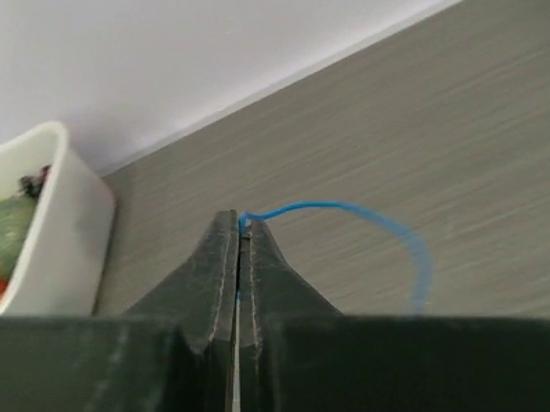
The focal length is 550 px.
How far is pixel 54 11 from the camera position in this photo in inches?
26.68

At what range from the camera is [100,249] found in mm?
734

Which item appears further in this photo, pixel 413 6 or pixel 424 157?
pixel 413 6

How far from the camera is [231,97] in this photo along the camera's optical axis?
815 mm

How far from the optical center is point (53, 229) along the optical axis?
63.2 cm

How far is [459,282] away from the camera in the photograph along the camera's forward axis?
504mm

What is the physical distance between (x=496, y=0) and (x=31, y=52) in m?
0.617

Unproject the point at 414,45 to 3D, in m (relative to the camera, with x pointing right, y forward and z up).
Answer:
(0.180, 0.698, 0.209)

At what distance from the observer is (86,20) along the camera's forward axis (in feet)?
2.269

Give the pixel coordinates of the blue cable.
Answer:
(359, 207)

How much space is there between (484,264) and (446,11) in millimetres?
370

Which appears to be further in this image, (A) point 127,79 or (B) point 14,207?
(A) point 127,79

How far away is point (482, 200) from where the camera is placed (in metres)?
0.536

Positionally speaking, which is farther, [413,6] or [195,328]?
[413,6]

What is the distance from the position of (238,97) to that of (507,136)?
397 mm

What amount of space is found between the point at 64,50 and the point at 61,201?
0.222 metres

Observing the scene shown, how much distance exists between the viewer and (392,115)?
0.650 meters

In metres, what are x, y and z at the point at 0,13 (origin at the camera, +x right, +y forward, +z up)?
(-0.357, 0.671, 0.251)
